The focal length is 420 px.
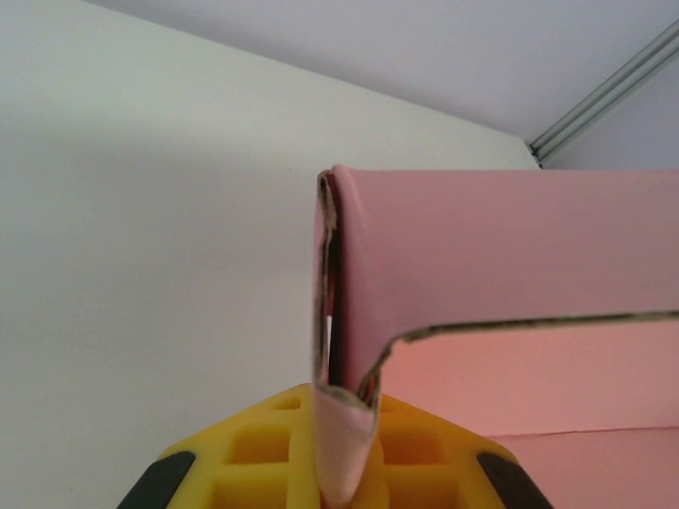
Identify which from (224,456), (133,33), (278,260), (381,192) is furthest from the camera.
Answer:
(133,33)

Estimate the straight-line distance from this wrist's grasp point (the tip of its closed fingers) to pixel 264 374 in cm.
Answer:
20.4

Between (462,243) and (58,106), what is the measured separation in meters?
0.351

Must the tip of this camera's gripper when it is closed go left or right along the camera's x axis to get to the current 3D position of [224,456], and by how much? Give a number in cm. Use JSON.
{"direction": "left", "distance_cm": 1.9}

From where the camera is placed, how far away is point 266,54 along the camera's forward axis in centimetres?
51.9

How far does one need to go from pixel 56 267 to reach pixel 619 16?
2.541 ft

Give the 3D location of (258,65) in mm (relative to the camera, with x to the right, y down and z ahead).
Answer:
(-88, -214, 467)

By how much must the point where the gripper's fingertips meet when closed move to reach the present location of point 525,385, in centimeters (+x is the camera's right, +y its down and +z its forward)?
(6.4, 1.1, 5.0)

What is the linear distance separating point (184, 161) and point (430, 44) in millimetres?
406

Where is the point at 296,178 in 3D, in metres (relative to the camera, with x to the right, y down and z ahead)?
(-0.038, -0.074, 0.404)

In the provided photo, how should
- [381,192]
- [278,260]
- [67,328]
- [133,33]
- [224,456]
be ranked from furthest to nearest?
[133,33], [278,260], [67,328], [381,192], [224,456]

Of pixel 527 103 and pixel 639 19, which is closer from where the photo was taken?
pixel 639 19

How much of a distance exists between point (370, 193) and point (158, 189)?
277mm

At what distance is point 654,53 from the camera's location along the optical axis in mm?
669

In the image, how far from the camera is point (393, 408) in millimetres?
79

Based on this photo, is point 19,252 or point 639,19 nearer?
point 19,252

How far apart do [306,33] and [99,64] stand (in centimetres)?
25.9

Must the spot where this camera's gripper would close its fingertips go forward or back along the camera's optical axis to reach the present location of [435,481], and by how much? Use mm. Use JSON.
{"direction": "back", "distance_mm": 35}

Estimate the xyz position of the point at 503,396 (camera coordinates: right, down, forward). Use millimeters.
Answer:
(58, 49, 144)

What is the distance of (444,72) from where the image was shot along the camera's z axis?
62.8 cm

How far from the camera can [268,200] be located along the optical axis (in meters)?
0.370

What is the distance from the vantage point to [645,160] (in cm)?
68.5

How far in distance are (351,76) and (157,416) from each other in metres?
0.497

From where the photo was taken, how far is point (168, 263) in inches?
11.46

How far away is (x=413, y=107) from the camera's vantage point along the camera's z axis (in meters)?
0.609

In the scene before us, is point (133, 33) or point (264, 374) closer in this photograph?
point (264, 374)

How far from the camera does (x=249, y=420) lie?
0.074 meters
